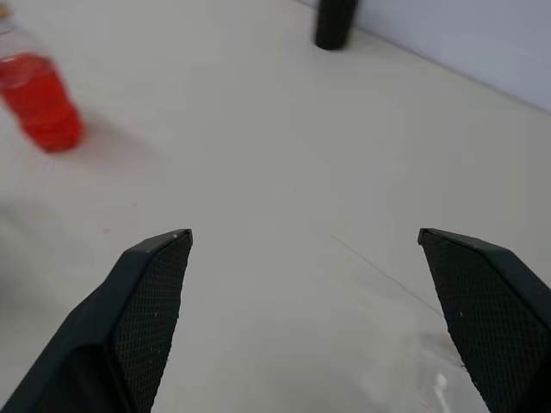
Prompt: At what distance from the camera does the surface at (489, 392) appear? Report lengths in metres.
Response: ~0.07 m.

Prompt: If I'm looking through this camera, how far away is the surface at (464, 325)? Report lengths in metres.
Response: ~0.08 m.

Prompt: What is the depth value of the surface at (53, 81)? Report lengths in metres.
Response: ~0.35 m.

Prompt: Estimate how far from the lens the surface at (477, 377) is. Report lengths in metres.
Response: ~0.08 m.

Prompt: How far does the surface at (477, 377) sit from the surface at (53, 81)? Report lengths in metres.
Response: ~0.42 m.

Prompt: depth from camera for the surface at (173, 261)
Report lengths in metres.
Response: ~0.09 m.

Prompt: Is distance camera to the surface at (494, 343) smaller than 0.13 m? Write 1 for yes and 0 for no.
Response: 1

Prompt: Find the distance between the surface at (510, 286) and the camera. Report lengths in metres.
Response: ~0.07 m.

